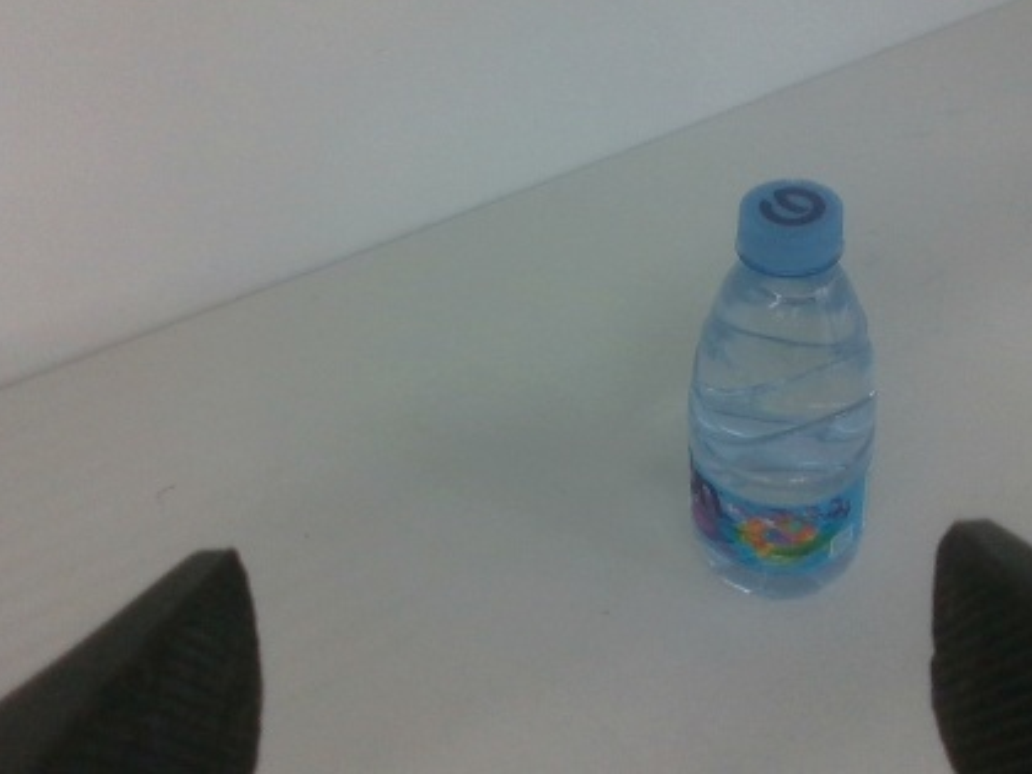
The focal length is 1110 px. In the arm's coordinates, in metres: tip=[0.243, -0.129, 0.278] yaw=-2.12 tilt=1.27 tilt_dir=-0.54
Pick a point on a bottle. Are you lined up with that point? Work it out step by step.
Bottle: pixel (780, 394)
Spot straight below the gripper: below the image
Gap right in the image ≈ 0.054 m
Gap up in the image ≈ 0.182 m
Image right, in the arm's axes = (cos(yaw), sin(yaw)) = (cos(-2.12), sin(-2.12)) = (-0.522, -0.853)
Image up, in the arm's axes = (-sin(yaw), cos(yaw)) = (0.853, -0.522)
Move = gap right × image right + gap up × image up = 0.054 × (-0.522, -0.853) + 0.182 × (0.853, -0.522) = (0.127, -0.141) m
Target = tip + move = (0.243, -0.129) + (0.127, -0.141) = (0.370, -0.270) m
Distance to move = √(0.127² + (-0.141)²) = 0.190 m
Lined up (within 0.02 m)? 0.190 ≥ 0.02, so no
